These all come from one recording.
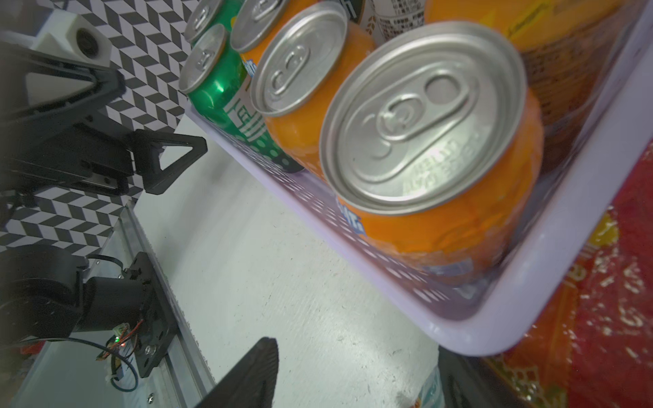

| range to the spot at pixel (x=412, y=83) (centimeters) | 6.8 |
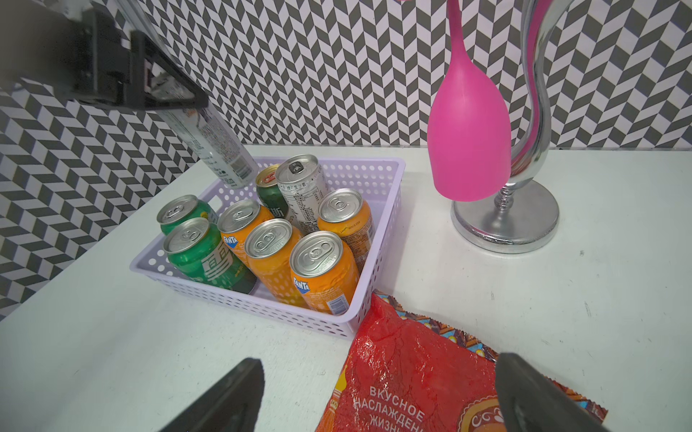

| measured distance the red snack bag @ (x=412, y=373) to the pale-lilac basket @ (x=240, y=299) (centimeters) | 19.5 |
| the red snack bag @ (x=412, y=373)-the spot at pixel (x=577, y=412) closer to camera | spot at pixel (x=577, y=412) |
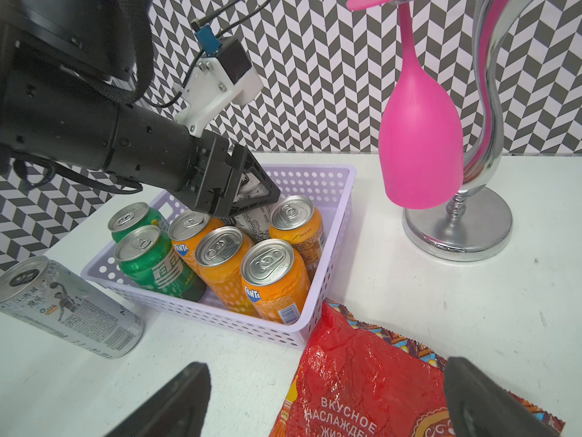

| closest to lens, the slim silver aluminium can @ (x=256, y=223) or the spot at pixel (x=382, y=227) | slim silver aluminium can @ (x=256, y=223) |
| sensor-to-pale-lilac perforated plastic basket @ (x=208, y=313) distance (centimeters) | 27.8 |
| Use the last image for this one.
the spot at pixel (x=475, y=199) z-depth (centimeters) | 34.6 |
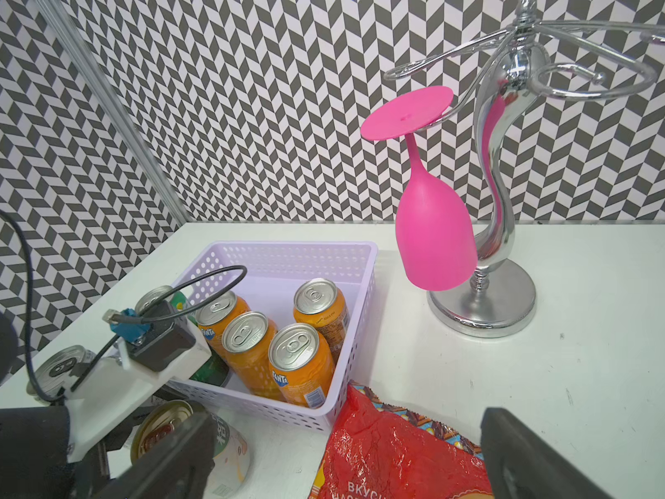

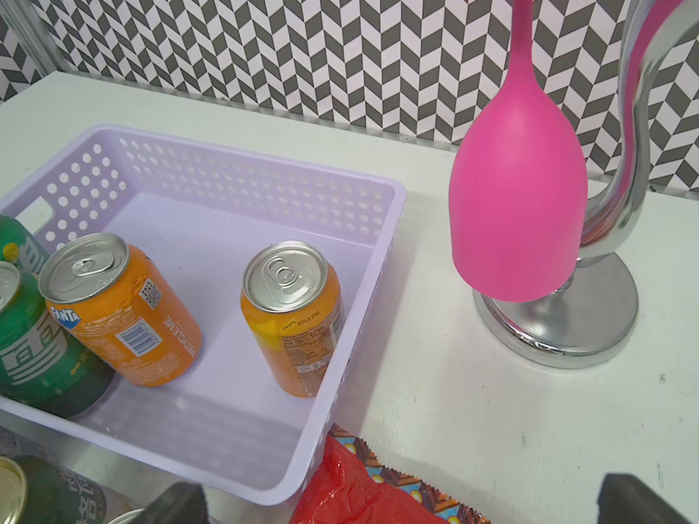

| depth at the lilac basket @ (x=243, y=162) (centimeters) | 38.8 |
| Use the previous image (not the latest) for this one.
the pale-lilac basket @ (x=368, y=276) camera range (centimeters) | 39.0 |
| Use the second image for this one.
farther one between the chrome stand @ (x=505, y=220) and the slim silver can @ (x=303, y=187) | chrome stand |
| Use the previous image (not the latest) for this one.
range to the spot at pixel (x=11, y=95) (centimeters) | 53.4 |
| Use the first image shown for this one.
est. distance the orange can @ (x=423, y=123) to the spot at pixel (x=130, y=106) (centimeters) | 66.5 |
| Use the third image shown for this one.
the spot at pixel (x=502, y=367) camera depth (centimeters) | 22.5 |
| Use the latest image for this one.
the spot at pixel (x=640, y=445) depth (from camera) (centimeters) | 29.8 |
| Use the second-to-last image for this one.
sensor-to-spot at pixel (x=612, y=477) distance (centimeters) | 25.0 |
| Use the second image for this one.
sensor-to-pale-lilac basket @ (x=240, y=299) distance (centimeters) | 27.1 |
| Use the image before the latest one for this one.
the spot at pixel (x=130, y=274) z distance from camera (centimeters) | 63.2 |
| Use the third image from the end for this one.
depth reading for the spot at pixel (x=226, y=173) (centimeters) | 24.8 |
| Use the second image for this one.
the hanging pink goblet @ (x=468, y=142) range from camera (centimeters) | 21.6 |
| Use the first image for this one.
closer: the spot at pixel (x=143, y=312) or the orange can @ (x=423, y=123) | orange can @ (x=423, y=123) |
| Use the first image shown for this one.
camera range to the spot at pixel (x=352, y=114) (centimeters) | 7.5 |
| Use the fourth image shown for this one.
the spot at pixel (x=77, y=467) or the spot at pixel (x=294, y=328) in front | spot at pixel (x=77, y=467) |
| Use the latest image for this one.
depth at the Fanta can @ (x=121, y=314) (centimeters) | 27.6 |
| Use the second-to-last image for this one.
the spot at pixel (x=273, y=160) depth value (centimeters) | 61.9 |
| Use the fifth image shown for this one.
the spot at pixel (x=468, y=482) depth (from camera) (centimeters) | 29.0 |
